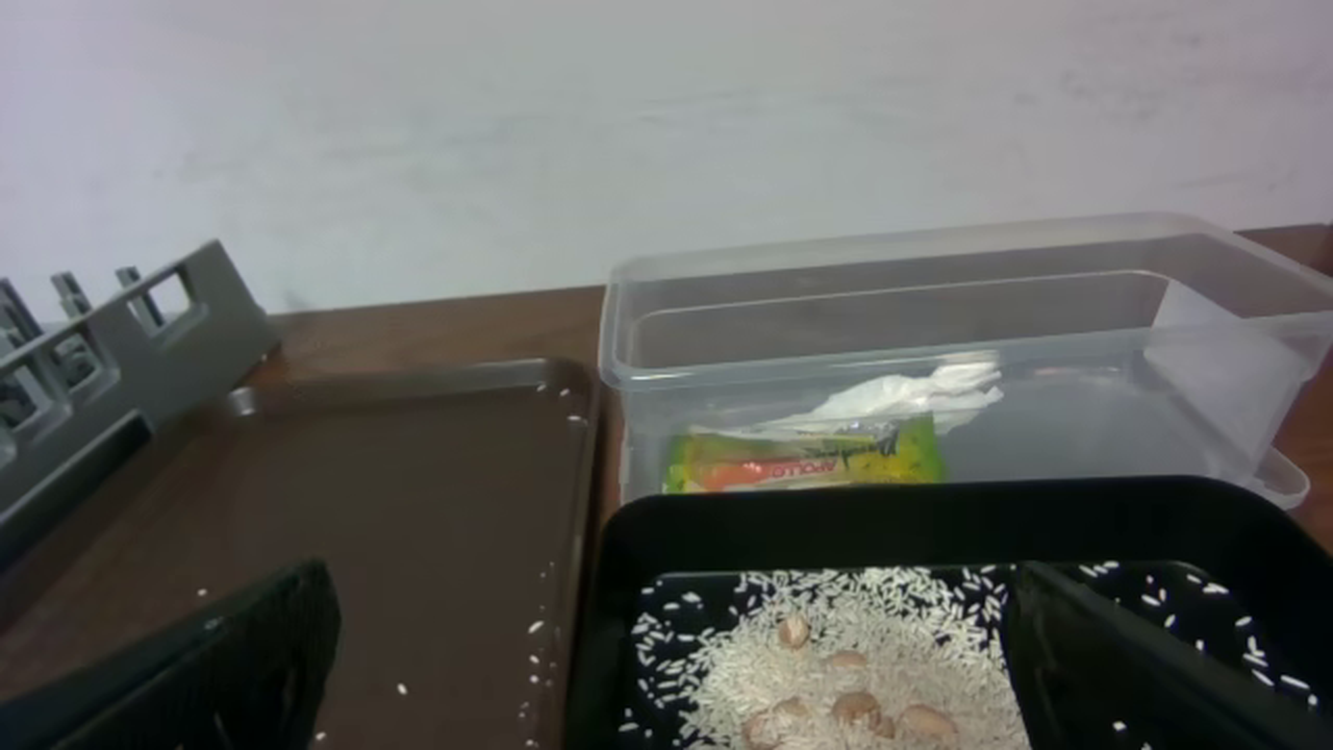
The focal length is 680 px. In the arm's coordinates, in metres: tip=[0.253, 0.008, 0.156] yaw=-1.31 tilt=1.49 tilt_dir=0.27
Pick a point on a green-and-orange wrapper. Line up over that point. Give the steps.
Green-and-orange wrapper: at (802, 459)
Going straight down, the gripper lands: below the image
Error right in the image: about 0.051 m
Error up in the image: about 0.198 m
Image right, in the arm's axes = (cos(yaw), sin(yaw)) = (cos(-1.31), sin(-1.31)) = (0.258, -0.966)
Image up, in the arm's axes = (-sin(yaw), cos(yaw)) = (0.966, 0.258)
Move = error right * image right + error up * image up = 0.051 * (0.258, -0.966) + 0.198 * (0.966, 0.258) = (0.204, 0.002) m
New position = tip + move = (0.253, 0.008) + (0.204, 0.002) = (0.457, 0.010) m
Distance to move = sqrt(0.204^2 + 0.002^2) = 0.204 m
Lined up already (within 0.02 m)? 0.204 >= 0.02, so no
